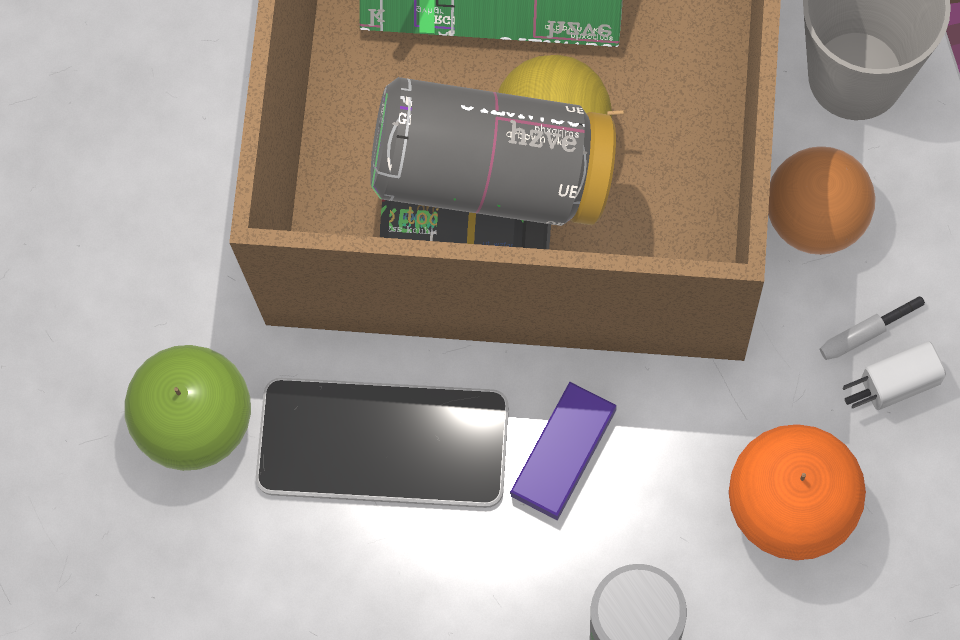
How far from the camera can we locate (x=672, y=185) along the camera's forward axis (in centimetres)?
156.2

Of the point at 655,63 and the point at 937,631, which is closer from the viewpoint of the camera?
the point at 937,631

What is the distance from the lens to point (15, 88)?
63.03 inches

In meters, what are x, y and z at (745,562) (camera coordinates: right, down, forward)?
(0.161, 0.147, 1.497)

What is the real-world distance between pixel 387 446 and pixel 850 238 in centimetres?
31.1

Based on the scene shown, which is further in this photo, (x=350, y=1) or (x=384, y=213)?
(x=350, y=1)

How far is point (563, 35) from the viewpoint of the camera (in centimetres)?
156.5

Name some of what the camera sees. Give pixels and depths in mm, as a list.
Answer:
- cup (870, 47): 1582 mm
- ball (821, 200): 1491 mm

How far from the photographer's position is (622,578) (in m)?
1.36

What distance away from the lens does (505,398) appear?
1.52 metres

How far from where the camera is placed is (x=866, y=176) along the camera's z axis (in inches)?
59.38

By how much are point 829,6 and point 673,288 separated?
252 millimetres

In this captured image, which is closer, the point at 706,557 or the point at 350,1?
the point at 706,557

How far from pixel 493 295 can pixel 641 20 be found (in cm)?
25.4

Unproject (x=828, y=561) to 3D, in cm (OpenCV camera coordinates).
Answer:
(21.1, 14.6, 149.6)

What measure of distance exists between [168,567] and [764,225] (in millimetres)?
426

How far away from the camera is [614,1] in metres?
1.54

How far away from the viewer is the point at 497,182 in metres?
1.42
